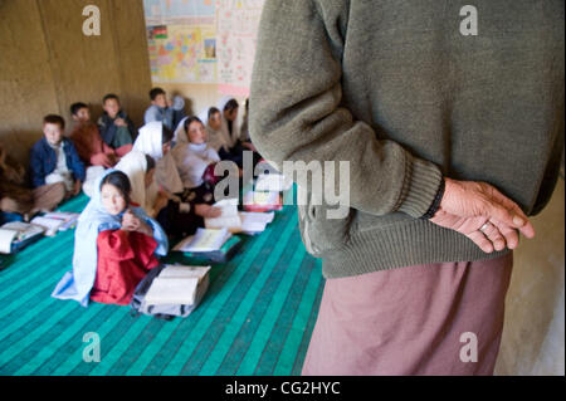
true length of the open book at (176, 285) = 1 ft.
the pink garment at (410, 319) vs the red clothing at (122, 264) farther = The red clothing.
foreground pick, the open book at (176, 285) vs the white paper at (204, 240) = The open book.
